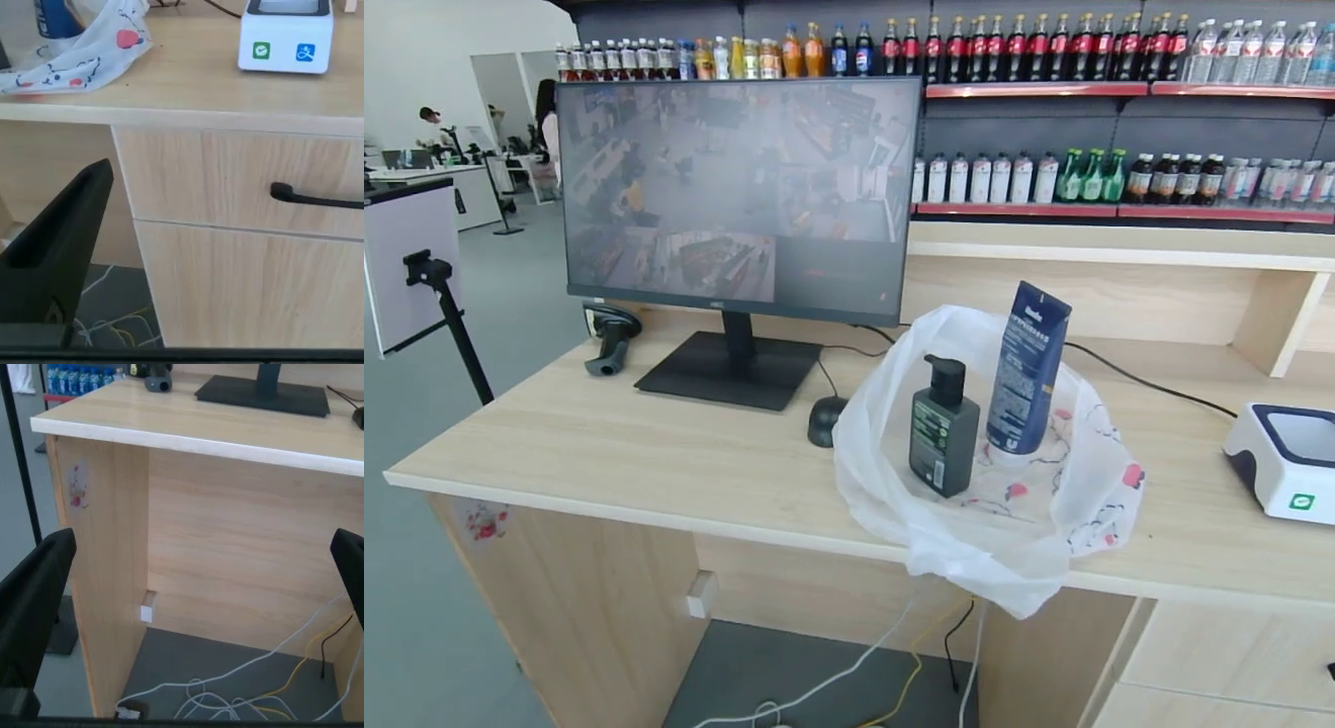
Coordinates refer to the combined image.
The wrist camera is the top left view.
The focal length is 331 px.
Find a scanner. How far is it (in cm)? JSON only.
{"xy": [286, 43], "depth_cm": 34.1}
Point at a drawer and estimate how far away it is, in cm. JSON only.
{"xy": [320, 197], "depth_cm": 35.4}
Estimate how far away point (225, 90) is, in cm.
33.9
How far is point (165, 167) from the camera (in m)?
0.35
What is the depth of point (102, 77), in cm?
34.4
